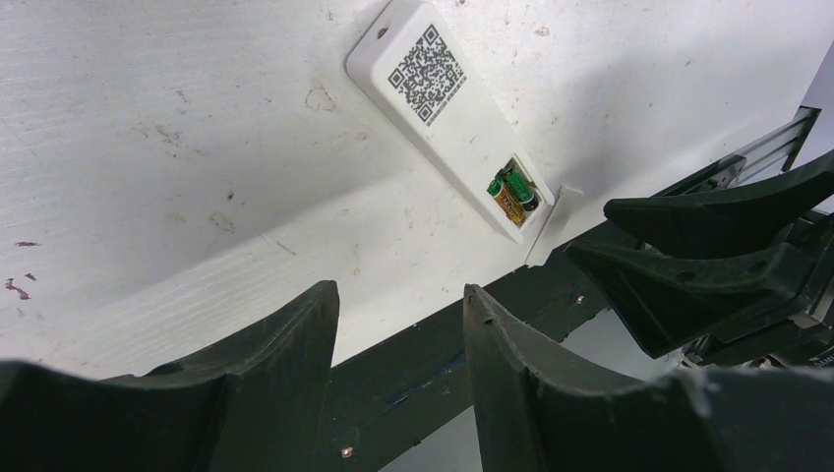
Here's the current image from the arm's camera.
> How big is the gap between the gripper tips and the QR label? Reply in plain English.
Roughly 3.1 inches.
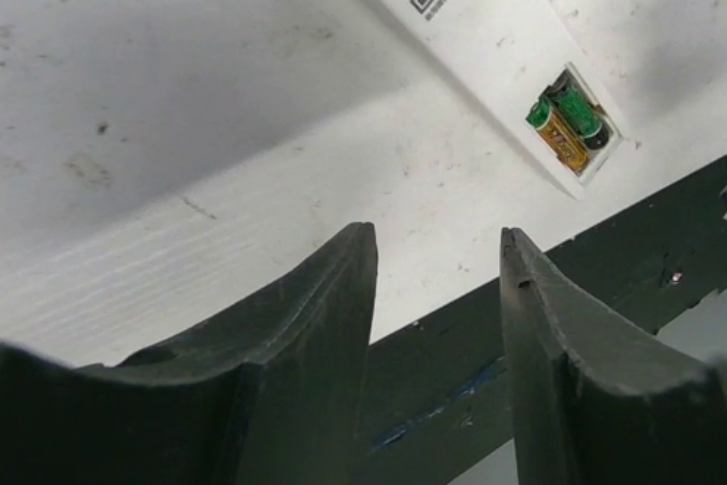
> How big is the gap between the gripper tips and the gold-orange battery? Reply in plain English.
Roughly 2.9 inches.
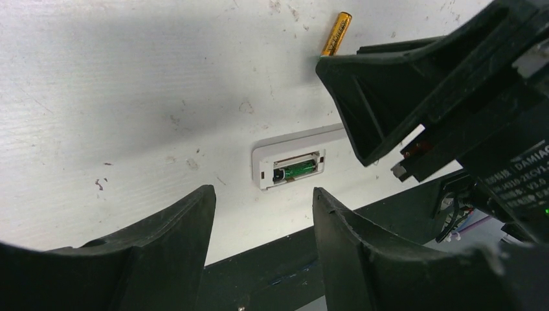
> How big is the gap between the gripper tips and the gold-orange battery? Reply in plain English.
Roughly 5.7 inches.
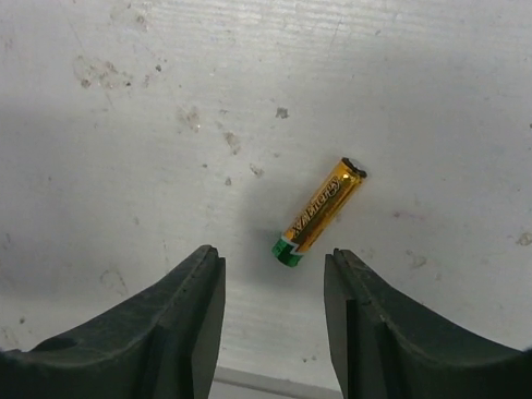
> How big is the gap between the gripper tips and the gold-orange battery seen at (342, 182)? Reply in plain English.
Roughly 1.3 inches.
